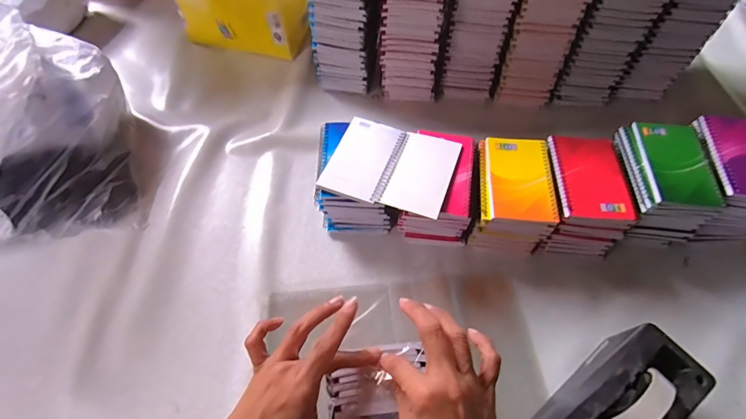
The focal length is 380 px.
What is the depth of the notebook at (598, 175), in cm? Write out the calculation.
Edge pixels: (549, 136), (633, 222)
Real size: about 15.9 cm
Size in pixels = sqrt((633 - 549)^2 + (222 - 136)^2) = 120 px
Distance = focal length * real size / size in pixels = 380 * 15.9 / 120 = 50.4 cm
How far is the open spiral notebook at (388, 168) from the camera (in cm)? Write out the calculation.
Edge pixels: (331, 156), (449, 185)
Real size: about 16.6 cm
Size in pixels = sqrt((449 - 331)^2 + (185 - 156)^2) = 122 px
Distance = focal length * real size / size in pixels = 380 * 16.6 / 122 = 51.7 cm
